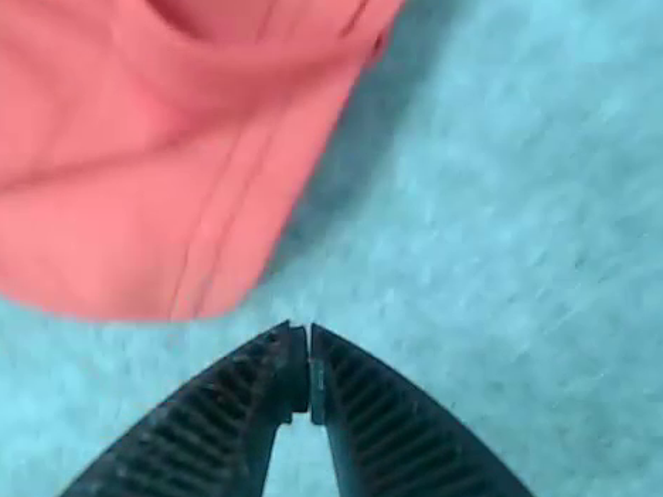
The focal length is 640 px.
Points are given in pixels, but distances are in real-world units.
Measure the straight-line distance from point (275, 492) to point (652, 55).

184 millimetres

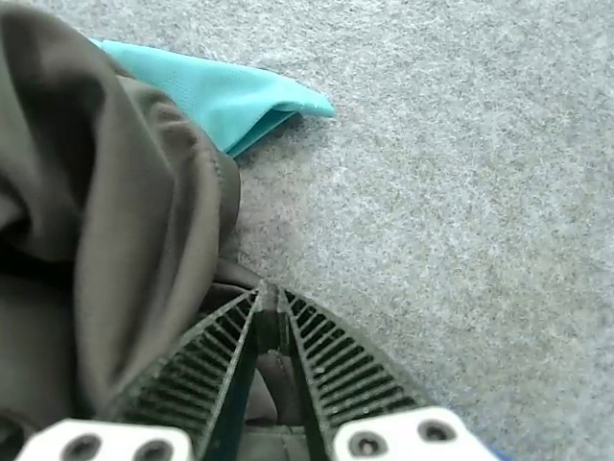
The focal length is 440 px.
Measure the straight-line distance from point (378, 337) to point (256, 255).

58 millimetres

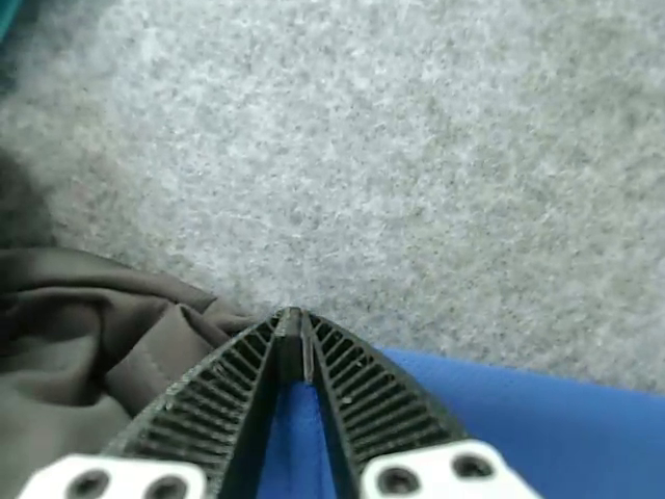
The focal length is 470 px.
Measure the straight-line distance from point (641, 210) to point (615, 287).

21 millimetres

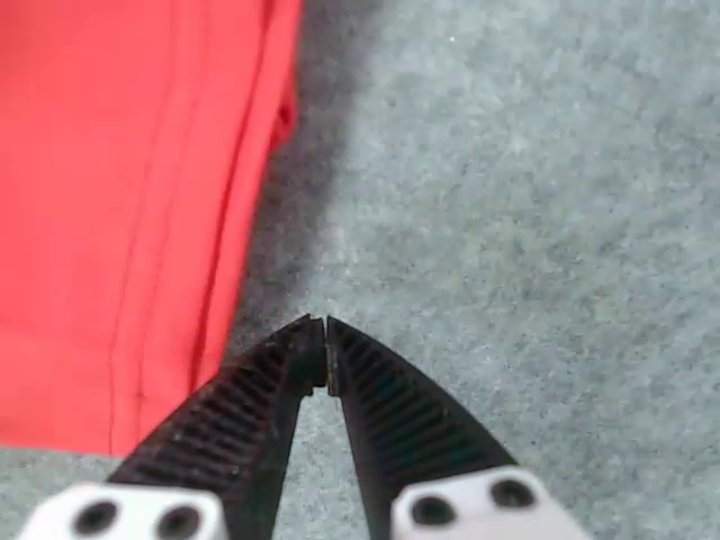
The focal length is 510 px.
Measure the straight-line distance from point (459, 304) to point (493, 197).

32 millimetres

